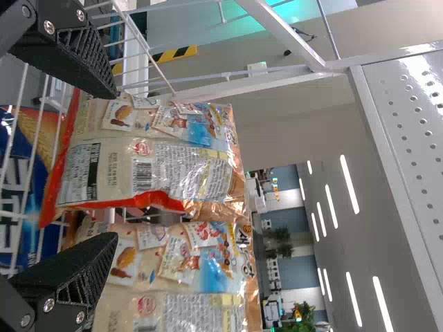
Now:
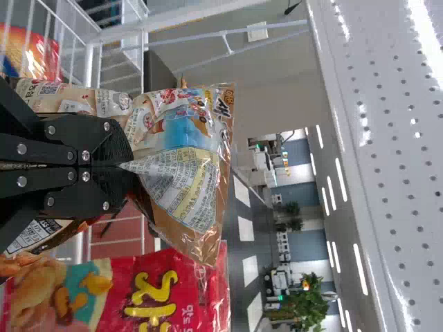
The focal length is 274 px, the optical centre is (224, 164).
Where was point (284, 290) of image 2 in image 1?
[276, 322]
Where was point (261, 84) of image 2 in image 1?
[261, 123]
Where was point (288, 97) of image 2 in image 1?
[288, 134]
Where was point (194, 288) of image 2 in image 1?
out of view
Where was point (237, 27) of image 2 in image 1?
[238, 68]
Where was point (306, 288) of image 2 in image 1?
[299, 318]
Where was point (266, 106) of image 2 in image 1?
[266, 143]
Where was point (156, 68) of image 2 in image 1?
hidden
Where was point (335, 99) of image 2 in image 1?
[400, 204]
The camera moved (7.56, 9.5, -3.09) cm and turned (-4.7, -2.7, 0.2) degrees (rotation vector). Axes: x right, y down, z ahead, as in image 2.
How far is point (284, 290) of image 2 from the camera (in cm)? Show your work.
Match in image 1: (276, 322)
Lens distortion: small
Corrected for the turn = (276, 322) rotated by (4.7, 2.7, -0.2) degrees = (288, 295)
Parallax in y = 295 − 290 = 5 px, too small to triangulate
Depth ≈ 649.7 cm
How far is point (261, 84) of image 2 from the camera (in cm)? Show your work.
Match in image 1: (261, 123)
Lens distortion: small
Corrected for the turn = (261, 123) rotated by (4.7, 2.7, -0.2) degrees = (275, 99)
Parallax in y = 99 − 84 = 15 px
Pixels from centre = 99 − 164 = -65 px
Depth = (focal length × move down − pixels from centre × move ahead) ÷ parallax = (274 × 9.5 − (-65) × (-3.09)) ÷ 15 = (2603 − 200.85) ÷ 15 = 2402.15 ÷ 15 = 160.1 cm
